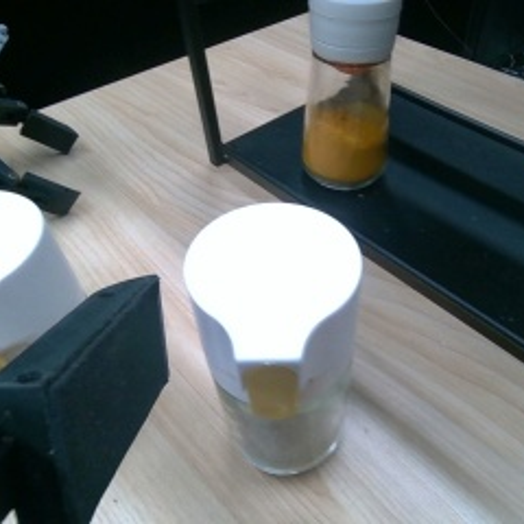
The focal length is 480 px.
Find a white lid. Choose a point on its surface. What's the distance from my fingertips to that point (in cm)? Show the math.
Where the fingertips would meet: at (357, 298), depth ≈ 11.2 cm
White lid: at (354, 25), depth ≈ 27.7 cm
Forward = object depth - fingertip depth = 27.7 - 11.2 = 16.5 cm
Right of the fingertips ≈ 1.2 cm
Down from the fingertips ≈ -14.8 cm
Total distance = √(forward² + right² + down²) = √(16.5² + 1.2² + (-14.8)²) = 22.2 cm
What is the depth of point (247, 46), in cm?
58.6
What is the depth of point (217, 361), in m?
0.16
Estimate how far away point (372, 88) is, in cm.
31.3
